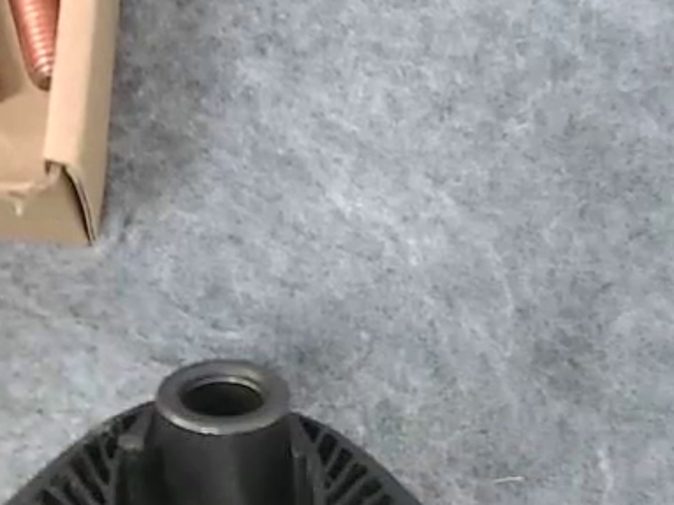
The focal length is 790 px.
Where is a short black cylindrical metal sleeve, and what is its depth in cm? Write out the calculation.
Position in the image: (219, 430)
Edge pixels: (168, 493), (289, 489)
Size in pixels = sqrt((289 - 168)^2 + (493 - 489)^2) = 121 px
Real size: about 1.8 cm
Distance = focal length * real size / size in pixels = 790 * 1.8 / 121 = 11.8 cm
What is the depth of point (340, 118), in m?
0.17
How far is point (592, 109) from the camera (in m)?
0.18
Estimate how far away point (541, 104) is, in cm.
17.8
